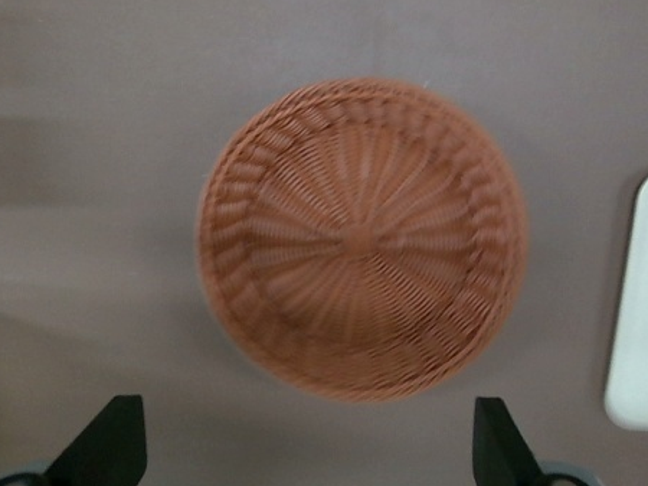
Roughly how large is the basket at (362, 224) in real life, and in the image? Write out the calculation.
Actual size ≈ 29.0 cm
Edges: (198, 240), (526, 240)
Size in pixels = 526 - 198 = 328 px
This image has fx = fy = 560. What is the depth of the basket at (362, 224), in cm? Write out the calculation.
Depth = focal length * actual size / size in pixels = 560 * 29.0 / 328 = 49.5 cm
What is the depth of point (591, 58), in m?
0.518
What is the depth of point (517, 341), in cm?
56.5
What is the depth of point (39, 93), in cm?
53.4
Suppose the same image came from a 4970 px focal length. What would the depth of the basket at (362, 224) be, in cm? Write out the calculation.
Depth = focal length * actual size / size in pixels = 4970 * 29.0 / 328 = 439.4 cm
